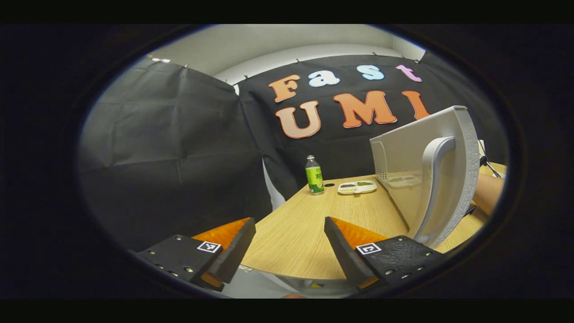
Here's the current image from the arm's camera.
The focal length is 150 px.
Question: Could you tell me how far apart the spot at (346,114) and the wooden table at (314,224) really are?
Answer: Straight line: 80.4 cm.

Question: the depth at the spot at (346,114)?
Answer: Looks like 82.5 cm.

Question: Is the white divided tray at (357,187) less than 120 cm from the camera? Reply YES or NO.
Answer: YES

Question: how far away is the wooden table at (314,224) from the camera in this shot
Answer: Looks like 32.6 cm.

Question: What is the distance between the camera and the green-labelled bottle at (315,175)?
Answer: That's 56.8 cm.

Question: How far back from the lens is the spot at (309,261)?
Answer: It's 18.6 cm away.

